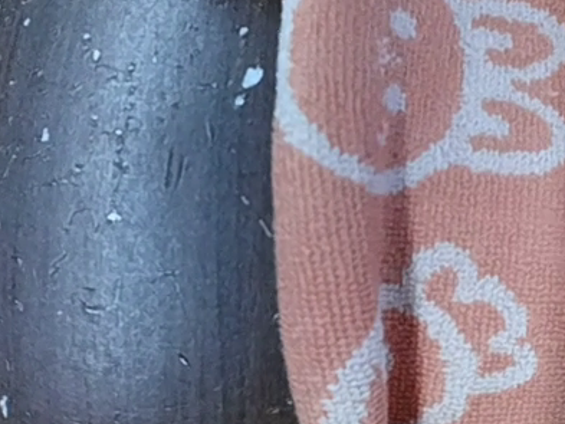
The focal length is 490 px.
the point at (331, 174) distance from lens = 78 millimetres.
extra depth of the point at (158, 381) over the point at (532, 256) = 21 millimetres.
distance camera to the point at (470, 170) = 88 millimetres.
distance camera to the point at (154, 143) = 108 millimetres.
